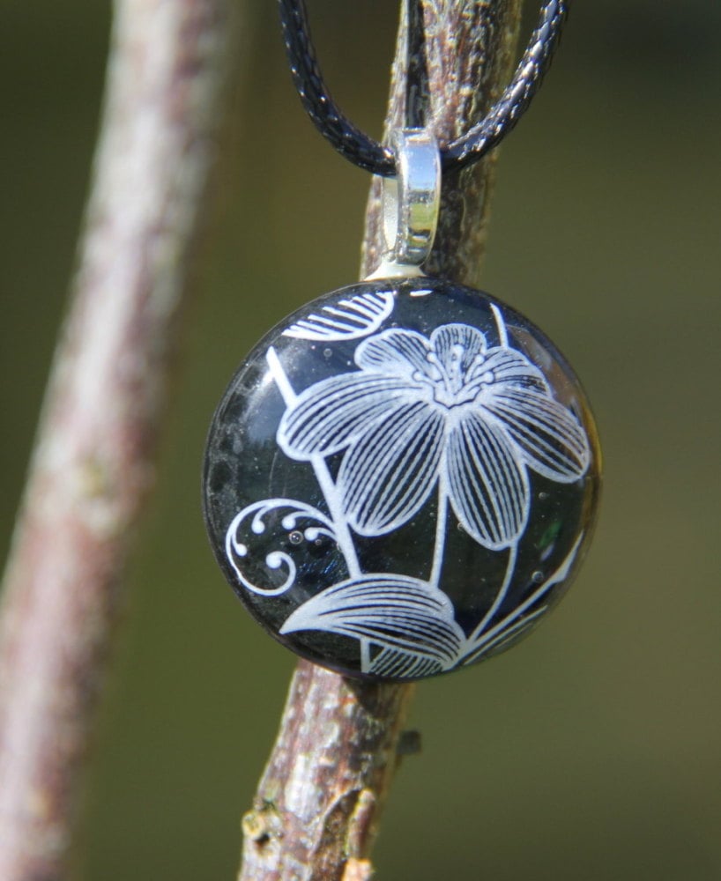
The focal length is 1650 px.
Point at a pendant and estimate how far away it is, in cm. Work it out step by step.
Pixel: (402, 471)
Endpoints: (375, 674), (424, 136)
Apparent span = √((424 - 375)² + (674 - 136)²) = 540 px
Physical span ≈ 3.3 cm
Depth = focal length · physical span / apparent span = 1650 · 3.3 / 540 = 10.1 cm
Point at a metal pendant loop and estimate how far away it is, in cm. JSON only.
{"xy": [410, 203], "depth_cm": 10.4}
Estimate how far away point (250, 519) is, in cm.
10.1
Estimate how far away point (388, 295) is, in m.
0.103
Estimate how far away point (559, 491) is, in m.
0.103
